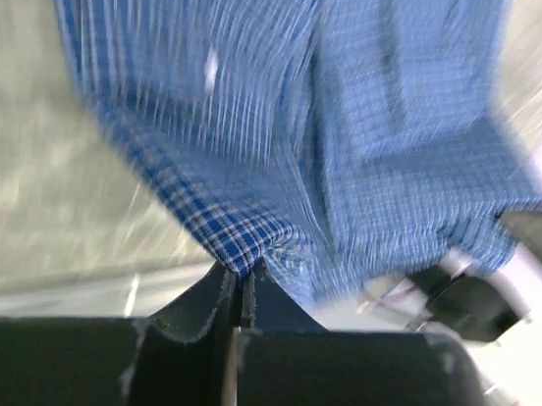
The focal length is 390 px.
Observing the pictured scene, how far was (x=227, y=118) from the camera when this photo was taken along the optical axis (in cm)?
22.0

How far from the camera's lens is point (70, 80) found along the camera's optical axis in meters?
0.181

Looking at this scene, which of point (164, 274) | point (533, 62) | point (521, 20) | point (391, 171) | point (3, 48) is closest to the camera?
point (3, 48)

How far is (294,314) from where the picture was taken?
0.083 m

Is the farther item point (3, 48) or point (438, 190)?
point (438, 190)

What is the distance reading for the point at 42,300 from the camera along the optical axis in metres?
0.250

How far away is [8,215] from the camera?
20.3 centimetres

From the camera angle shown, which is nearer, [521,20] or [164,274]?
[164,274]

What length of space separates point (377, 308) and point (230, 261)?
0.543 m

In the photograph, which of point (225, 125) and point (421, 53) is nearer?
point (225, 125)

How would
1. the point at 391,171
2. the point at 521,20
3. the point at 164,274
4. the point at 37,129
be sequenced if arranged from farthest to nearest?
the point at 521,20 > the point at 164,274 > the point at 391,171 > the point at 37,129

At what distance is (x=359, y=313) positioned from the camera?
60.9 cm

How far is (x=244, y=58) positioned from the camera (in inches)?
8.61

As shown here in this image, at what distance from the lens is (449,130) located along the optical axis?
0.277m

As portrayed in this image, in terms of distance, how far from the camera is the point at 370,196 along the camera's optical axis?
0.855 feet

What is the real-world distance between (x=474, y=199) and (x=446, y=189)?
0.71 inches

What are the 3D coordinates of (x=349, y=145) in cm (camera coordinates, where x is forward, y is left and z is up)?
(26.4, -5.3, 3.9)

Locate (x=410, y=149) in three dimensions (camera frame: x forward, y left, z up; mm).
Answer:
(274, -99, 38)

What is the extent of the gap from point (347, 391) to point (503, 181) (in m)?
0.264

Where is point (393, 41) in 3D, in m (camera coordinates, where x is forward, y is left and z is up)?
(0.256, -0.081, 0.106)

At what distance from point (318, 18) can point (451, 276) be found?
40.0 centimetres

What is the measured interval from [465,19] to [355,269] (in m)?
0.192

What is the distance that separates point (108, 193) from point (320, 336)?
223 millimetres
